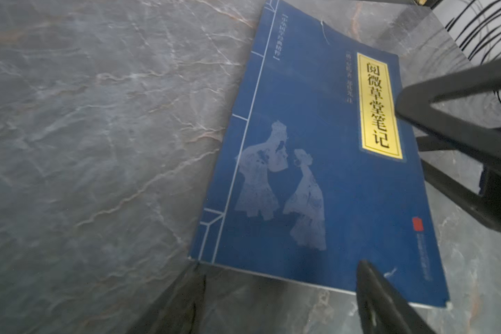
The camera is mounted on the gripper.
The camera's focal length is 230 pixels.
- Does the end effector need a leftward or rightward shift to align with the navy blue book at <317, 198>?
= right
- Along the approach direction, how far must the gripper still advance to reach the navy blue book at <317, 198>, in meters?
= 0.036
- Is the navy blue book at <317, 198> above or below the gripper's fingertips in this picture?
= above
